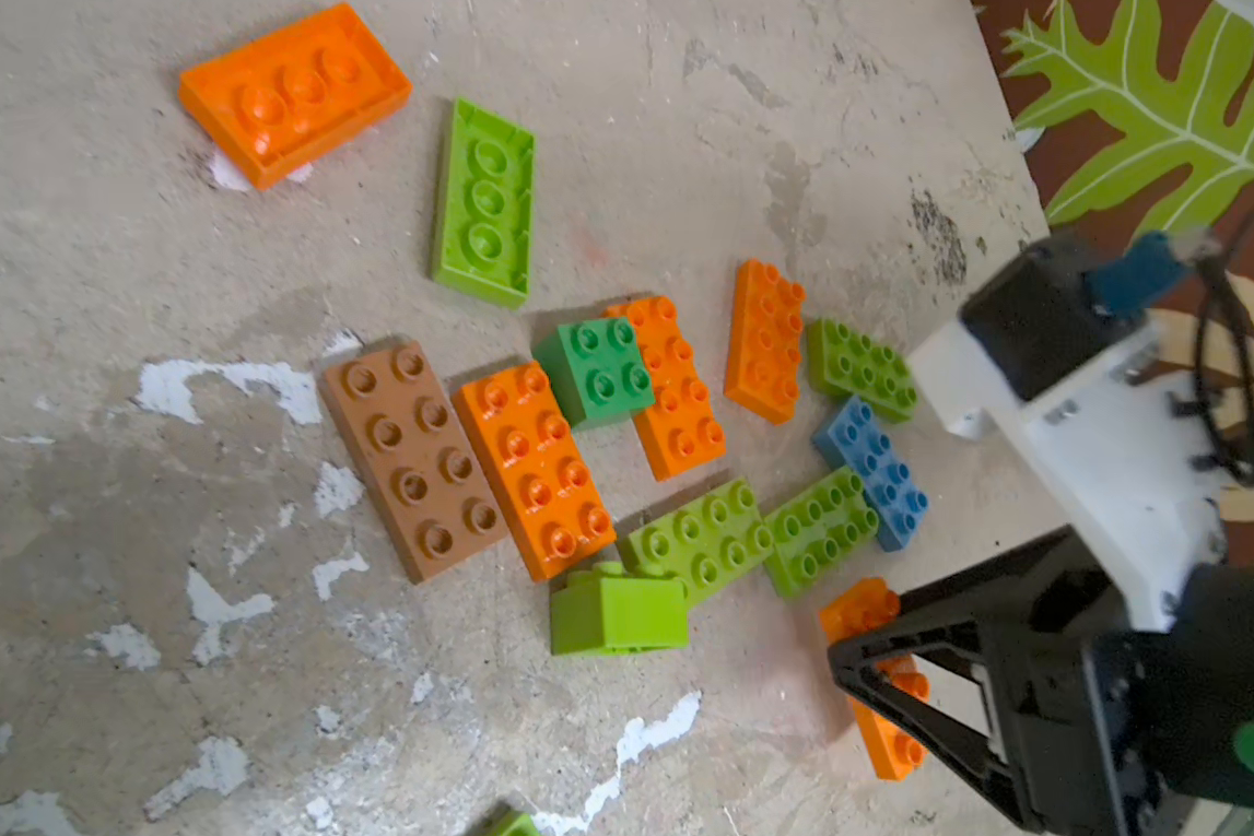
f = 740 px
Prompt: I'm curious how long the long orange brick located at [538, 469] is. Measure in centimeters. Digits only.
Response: 6.3

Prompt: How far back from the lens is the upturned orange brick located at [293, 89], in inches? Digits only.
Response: 8.7

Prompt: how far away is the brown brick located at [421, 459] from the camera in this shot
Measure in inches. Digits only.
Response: 8.6

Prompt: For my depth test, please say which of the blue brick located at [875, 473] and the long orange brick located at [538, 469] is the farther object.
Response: blue brick

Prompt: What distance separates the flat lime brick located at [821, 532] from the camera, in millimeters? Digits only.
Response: 308

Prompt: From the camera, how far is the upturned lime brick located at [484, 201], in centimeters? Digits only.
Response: 25.6

